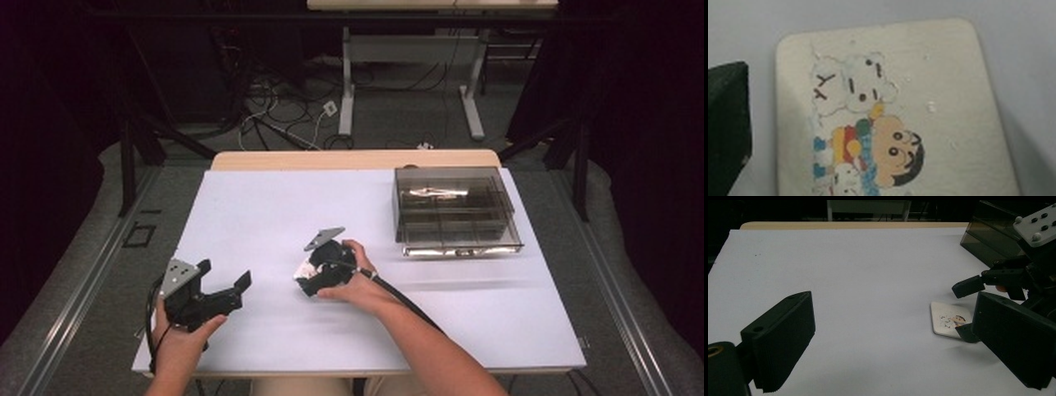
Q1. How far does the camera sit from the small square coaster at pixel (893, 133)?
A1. 0.107 meters

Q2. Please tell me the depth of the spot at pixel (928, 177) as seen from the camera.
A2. 0.103 meters

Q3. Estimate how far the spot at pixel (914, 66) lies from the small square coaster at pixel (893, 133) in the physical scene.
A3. 0.020 meters

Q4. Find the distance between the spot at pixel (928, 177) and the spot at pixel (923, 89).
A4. 0.023 meters

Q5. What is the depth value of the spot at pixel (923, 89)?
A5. 0.112 meters

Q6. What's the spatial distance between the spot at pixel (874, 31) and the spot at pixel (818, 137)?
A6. 0.034 meters

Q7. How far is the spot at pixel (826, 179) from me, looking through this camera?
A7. 0.103 meters

